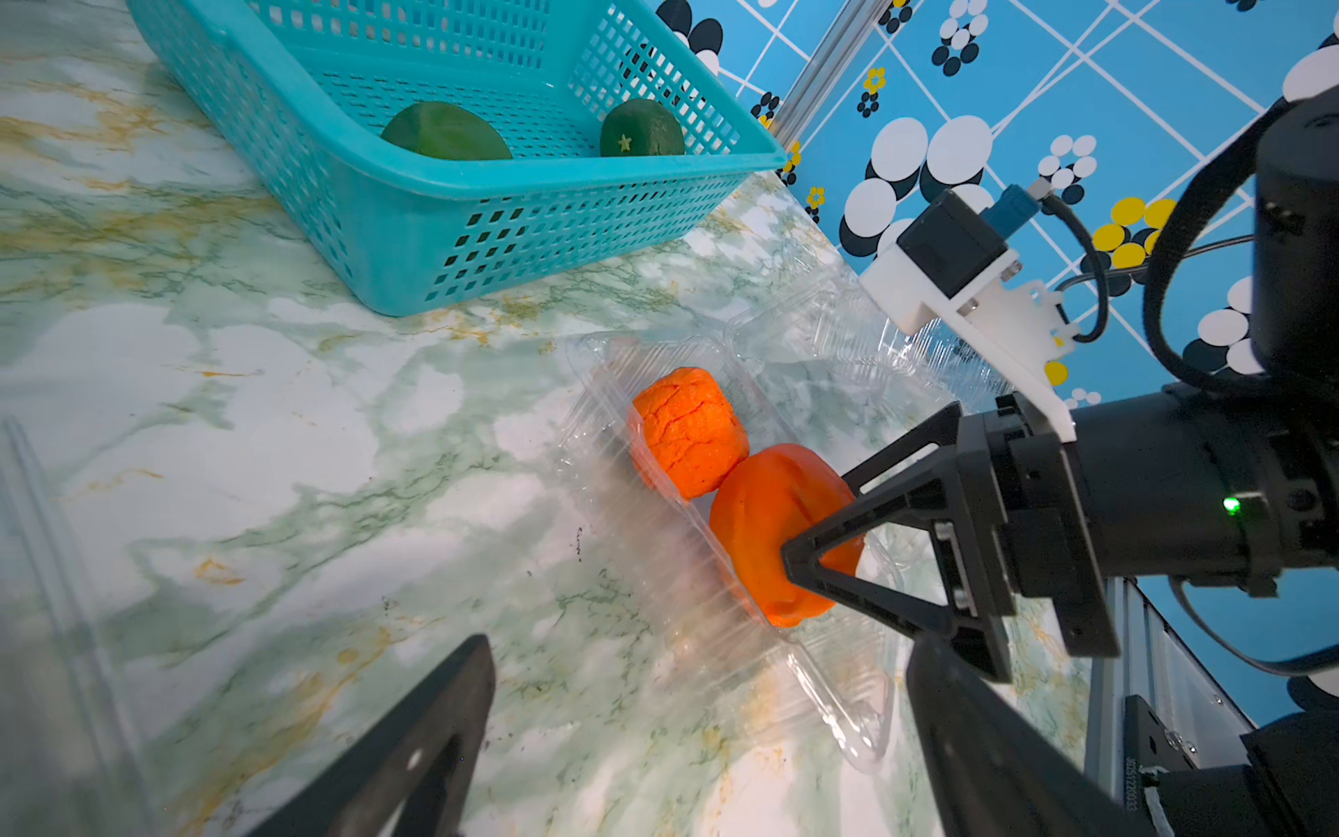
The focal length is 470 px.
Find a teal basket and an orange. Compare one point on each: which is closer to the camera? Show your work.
Teal basket: pixel (300, 74), depth ≈ 14.0 cm
Orange: pixel (783, 489), depth ≈ 22.7 cm
Compare the depths: 14.0 < 22.7
Answer: teal basket
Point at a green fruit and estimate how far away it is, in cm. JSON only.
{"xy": [434, 129], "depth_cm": 22.5}
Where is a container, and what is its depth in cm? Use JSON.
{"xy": [825, 664], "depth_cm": 25.6}
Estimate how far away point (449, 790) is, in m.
0.081
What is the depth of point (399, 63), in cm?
33.7
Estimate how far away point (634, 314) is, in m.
0.345
